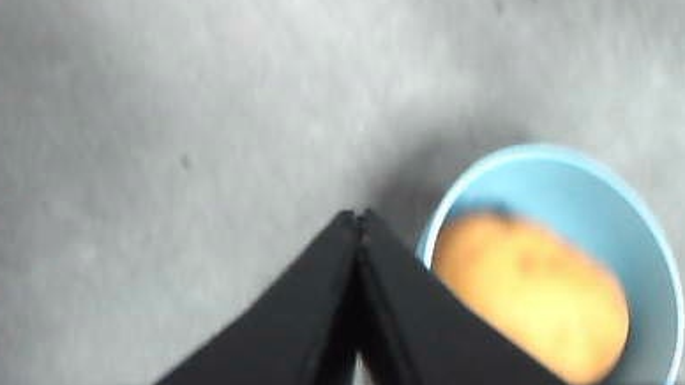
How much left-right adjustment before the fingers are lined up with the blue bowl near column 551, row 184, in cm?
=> Maybe 8.8 cm to the right.
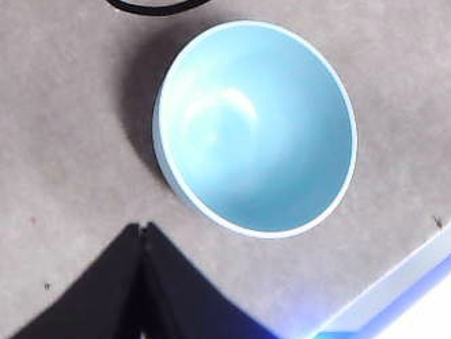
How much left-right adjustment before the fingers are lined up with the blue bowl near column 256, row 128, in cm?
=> Maybe 7.1 cm to the right.
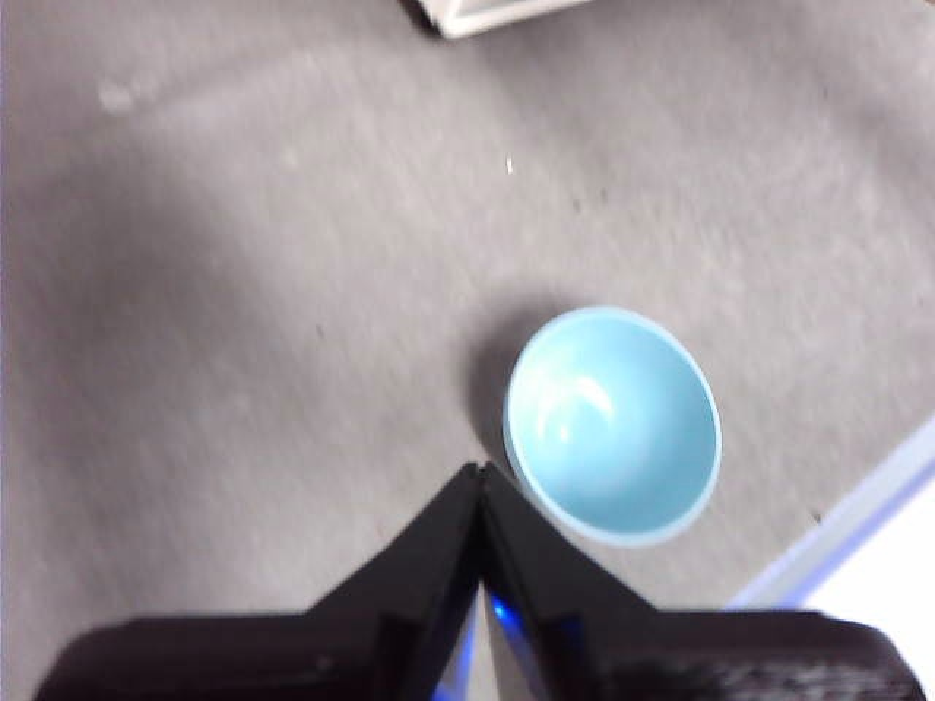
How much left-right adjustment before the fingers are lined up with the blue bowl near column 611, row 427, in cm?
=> Maybe 7.7 cm to the right.
